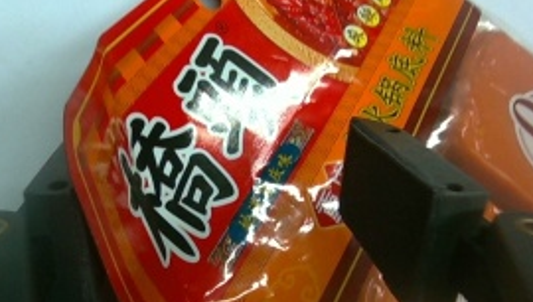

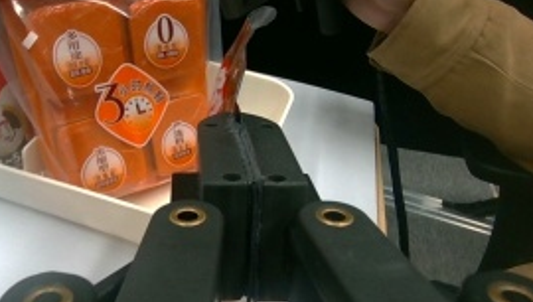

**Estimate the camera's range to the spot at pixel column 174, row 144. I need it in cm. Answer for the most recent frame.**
Estimated at 33.4 cm.

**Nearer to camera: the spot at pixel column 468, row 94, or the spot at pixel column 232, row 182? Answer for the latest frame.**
The spot at pixel column 232, row 182 is the nearer one.

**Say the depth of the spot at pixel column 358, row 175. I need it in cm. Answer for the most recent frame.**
Close to 43.9 cm.

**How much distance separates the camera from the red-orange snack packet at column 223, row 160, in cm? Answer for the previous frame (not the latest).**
About 11.3 cm from the camera.

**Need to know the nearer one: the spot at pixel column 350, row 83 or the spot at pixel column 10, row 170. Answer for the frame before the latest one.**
The spot at pixel column 10, row 170 is closer to the camera.

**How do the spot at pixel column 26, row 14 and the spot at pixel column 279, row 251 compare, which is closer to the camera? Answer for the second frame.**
The closer one is the spot at pixel column 279, row 251.

